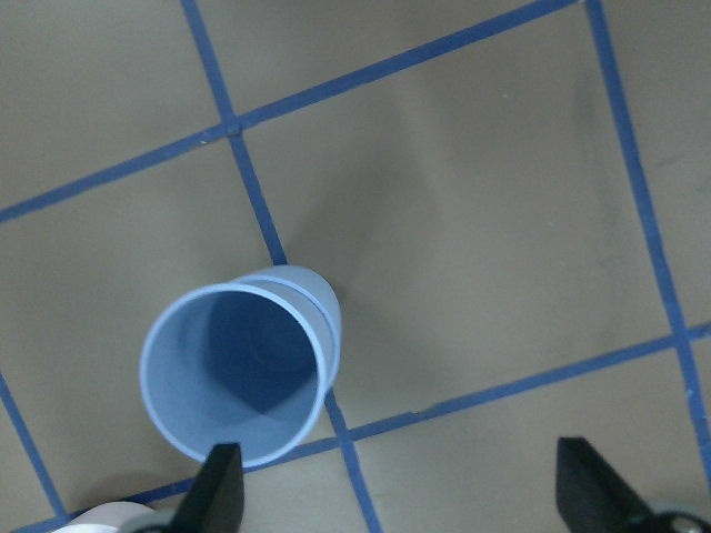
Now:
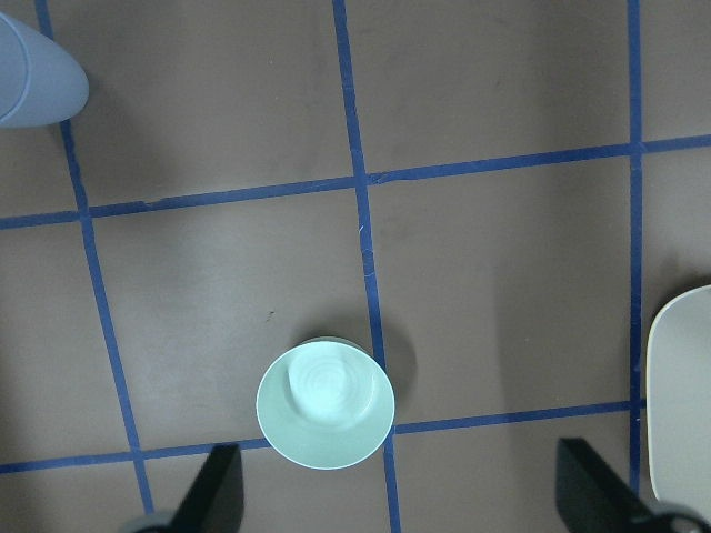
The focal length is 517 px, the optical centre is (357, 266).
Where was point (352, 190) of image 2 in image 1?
[672, 351]
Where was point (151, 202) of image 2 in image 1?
[421, 411]
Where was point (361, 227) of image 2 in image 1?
[688, 391]
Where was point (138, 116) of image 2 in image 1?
[393, 317]
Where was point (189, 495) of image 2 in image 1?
on the gripper
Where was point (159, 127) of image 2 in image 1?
[420, 324]
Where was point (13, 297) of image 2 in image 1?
out of view
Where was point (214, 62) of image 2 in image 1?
[478, 238]
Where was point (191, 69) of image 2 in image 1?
[451, 251]
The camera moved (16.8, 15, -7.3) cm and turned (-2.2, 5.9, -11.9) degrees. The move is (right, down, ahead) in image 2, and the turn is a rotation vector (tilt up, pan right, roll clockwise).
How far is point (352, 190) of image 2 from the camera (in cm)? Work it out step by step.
Same point in image 1: (672, 351)
Lens distortion: small
Without the rotation = (672, 351) rotated by (2.2, -5.9, 11.9) degrees = (581, 381)
Disparity in x = 581 - 352 = 229 px
Pixels from centre = 581 - 357 = 224 px
Depth = (focal length * move right - pixels from centre * move ahead) / disparity = (517 * 16.8 - 224 * (-7.3)) / 229 = (8685.6 - (-1635.2)) / 229 = 10320.8 / 229 = 45.1 cm
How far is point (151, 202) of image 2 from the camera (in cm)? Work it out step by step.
Same point in image 1: (421, 411)
Lens distortion: small
Without the rotation = (421, 411) rotated by (2.2, -5.9, 11.9) degrees = (339, 394)
Disparity in y = 394 - 202 = 192 px
Pixels from centre = 394 - 266 = 128 px
Depth = (focal length * move down - pixels from centre * move ahead) / disparity = (517 * 15 - 128 * (-7.3)) / 192 = (7755 - (-934.4)) / 192 = 8689.4 / 192 = 45.3 cm
